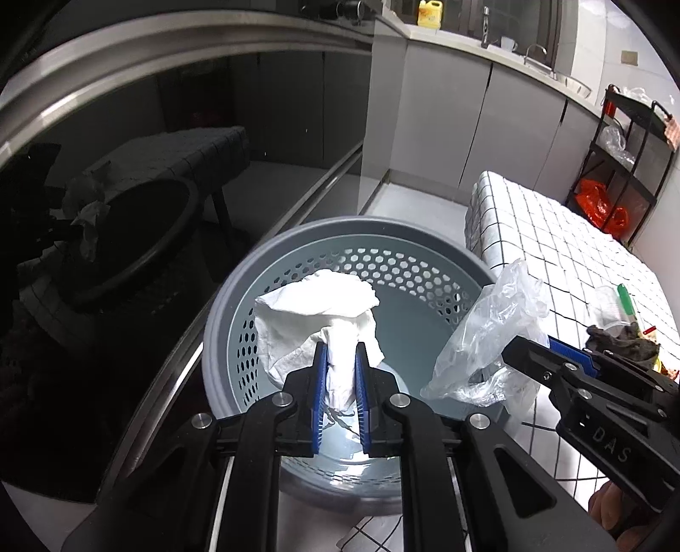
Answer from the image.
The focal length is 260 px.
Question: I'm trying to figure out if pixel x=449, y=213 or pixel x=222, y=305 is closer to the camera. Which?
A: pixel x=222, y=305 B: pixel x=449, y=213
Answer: A: pixel x=222, y=305

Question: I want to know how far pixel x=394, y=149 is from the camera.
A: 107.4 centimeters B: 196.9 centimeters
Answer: A: 107.4 centimeters

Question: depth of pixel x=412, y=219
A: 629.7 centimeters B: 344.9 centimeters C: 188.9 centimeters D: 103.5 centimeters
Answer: D: 103.5 centimeters

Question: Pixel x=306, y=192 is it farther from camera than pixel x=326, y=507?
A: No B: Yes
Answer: B: Yes

